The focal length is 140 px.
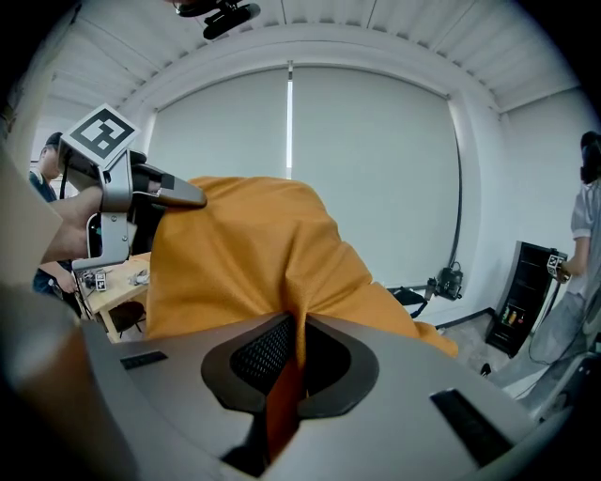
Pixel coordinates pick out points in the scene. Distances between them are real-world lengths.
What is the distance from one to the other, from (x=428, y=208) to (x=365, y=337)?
1.545 metres

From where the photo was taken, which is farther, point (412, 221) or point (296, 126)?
point (412, 221)

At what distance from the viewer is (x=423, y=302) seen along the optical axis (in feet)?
3.251

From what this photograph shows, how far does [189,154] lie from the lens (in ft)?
3.265

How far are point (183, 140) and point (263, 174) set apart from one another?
37.22 inches

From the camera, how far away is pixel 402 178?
986 millimetres

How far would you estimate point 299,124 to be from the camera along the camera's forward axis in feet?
3.035

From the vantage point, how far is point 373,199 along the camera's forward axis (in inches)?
40.59

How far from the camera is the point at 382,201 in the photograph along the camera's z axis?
3.390 feet

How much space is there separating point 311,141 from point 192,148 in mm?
1085

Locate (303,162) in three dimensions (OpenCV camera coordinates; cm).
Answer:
(2.8, -58.4, 98.9)

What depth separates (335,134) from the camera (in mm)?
932

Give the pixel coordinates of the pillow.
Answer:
(243, 254)

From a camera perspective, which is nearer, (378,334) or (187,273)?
(378,334)

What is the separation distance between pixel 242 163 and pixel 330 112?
0.820 meters

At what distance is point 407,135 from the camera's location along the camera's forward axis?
2.941 ft

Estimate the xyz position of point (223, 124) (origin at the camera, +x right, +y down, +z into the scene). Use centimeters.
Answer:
(-66.1, -101.0, 94.1)
